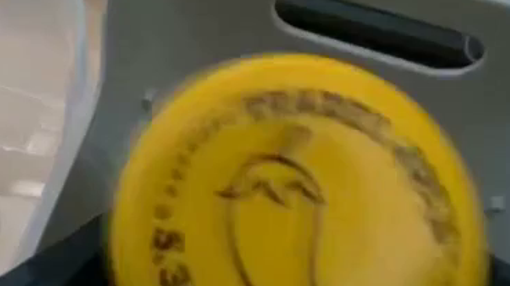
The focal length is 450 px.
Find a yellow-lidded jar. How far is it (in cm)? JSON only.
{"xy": [299, 254], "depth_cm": 6.2}
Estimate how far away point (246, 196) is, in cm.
6.4
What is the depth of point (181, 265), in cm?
6.2
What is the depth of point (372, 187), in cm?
6.5
